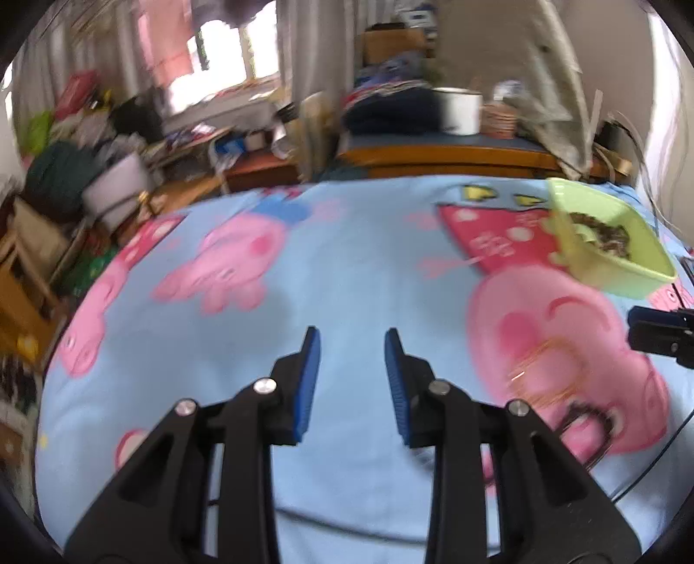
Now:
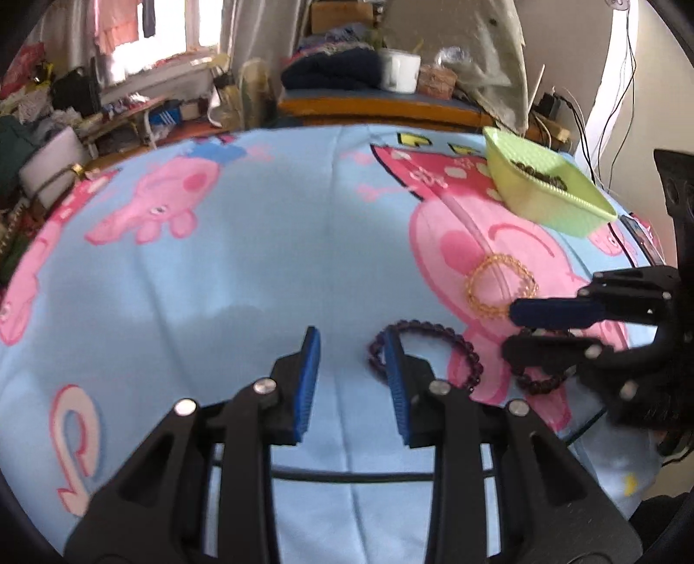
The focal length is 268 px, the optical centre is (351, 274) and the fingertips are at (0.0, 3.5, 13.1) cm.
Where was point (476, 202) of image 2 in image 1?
[539, 273]
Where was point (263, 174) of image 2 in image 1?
[327, 238]
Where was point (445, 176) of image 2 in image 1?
[509, 239]
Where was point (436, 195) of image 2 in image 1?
[499, 267]
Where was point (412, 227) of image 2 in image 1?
[473, 309]
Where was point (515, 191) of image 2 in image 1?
[578, 259]
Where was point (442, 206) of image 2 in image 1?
[504, 282]
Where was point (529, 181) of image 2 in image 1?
[593, 253]
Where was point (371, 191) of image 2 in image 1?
[435, 265]
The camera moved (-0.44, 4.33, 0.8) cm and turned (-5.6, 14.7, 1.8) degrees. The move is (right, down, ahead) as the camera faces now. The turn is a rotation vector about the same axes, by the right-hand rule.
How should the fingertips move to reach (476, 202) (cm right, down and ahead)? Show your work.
Match in image 1: (539, 273)
Lens distortion: too large to triangulate
Estimated depth: about 24.4 cm
Right of the camera: about 12.8 cm
Down from the camera: about -7.2 cm
From the fingertips = (right, down, depth) - fingertips = (12.8, -7.2, 24.4) - (0.0, 3.5, 13.1) = (12.8, -10.7, 11.3) cm
Would the fingertips close on that exact spot? no
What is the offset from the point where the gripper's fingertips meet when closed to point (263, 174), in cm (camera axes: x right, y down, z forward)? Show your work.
Match in image 1: (327, 238)
Lens distortion: too large to triangulate
Estimated depth: about 25.1 cm
Right of the camera: about -9.0 cm
Down from the camera: about -10.3 cm
From the fingertips = (right, down, depth) - fingertips = (-9.0, -10.3, 25.1) - (0.0, 3.5, 13.1) = (-9.0, -13.8, 12.0) cm
Would the fingertips close on that exact spot? no
